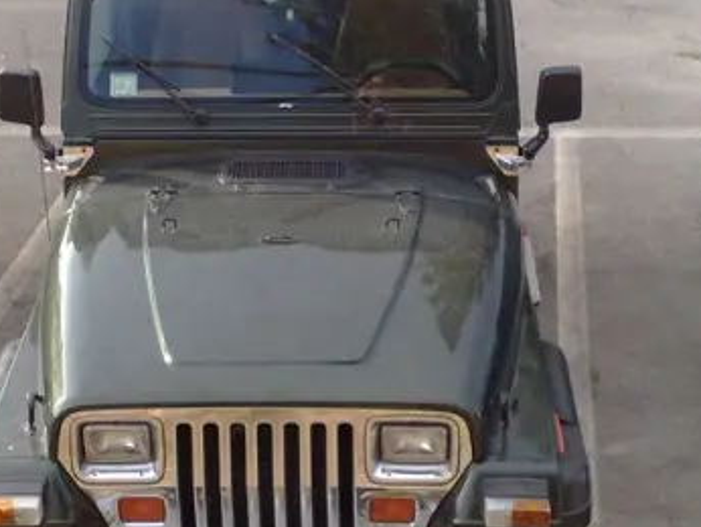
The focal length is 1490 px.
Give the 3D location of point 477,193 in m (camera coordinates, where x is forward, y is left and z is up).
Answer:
(5.23, -0.44, 0.25)

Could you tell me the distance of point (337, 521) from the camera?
4.26 metres

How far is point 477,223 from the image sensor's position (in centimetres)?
497

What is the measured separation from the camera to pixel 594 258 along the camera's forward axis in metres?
7.63

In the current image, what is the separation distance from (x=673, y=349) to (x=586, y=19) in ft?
14.6

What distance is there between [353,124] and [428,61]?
0.37 metres

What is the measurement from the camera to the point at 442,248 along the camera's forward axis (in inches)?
188

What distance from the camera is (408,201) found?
5.03 metres

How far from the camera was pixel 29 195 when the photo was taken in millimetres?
8253

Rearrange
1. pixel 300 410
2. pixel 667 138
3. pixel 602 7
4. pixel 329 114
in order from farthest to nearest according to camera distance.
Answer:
pixel 602 7
pixel 667 138
pixel 329 114
pixel 300 410

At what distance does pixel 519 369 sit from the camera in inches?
182

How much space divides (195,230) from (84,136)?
874 millimetres

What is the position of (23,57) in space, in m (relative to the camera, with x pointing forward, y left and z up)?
(10.02, 2.22, 1.39)

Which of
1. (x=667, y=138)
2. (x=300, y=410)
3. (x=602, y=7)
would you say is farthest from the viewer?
(x=602, y=7)

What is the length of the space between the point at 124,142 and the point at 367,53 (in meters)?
0.96

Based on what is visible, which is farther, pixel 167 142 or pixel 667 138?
pixel 667 138

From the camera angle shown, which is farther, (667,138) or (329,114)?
(667,138)

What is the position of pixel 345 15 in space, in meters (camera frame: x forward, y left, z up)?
(5.46, 0.02, 0.91)

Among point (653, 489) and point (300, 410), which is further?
point (653, 489)

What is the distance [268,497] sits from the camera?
4236mm

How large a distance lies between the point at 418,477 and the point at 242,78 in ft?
6.12

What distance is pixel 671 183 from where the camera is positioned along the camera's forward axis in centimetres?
847

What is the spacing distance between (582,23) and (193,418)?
23.4 ft
